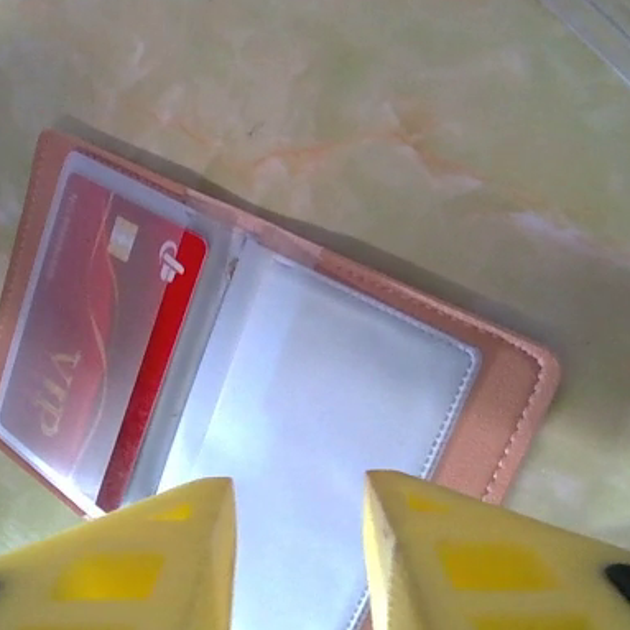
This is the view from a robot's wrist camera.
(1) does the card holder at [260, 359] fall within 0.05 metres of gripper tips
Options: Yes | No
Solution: No
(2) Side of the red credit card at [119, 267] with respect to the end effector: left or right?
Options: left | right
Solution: left
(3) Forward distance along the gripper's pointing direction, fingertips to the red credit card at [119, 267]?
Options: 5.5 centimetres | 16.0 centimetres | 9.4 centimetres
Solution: 9.4 centimetres
